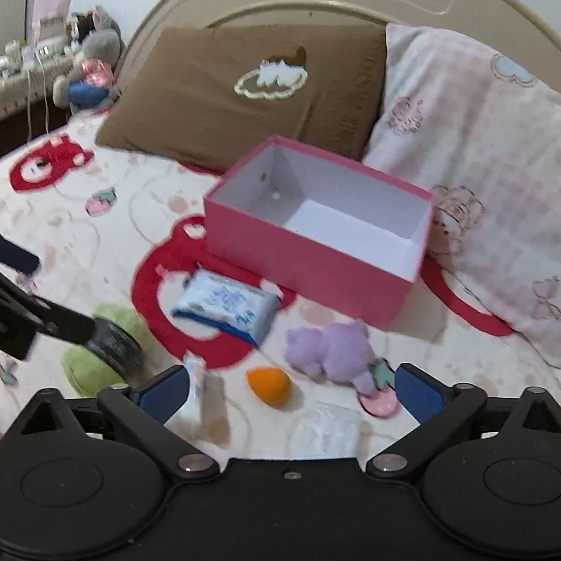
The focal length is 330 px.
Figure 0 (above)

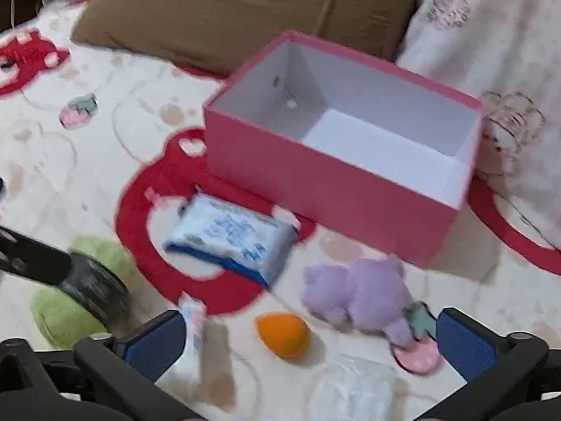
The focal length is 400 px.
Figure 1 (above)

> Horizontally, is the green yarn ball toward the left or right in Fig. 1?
left
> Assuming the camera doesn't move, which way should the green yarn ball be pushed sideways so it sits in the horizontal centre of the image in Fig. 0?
right
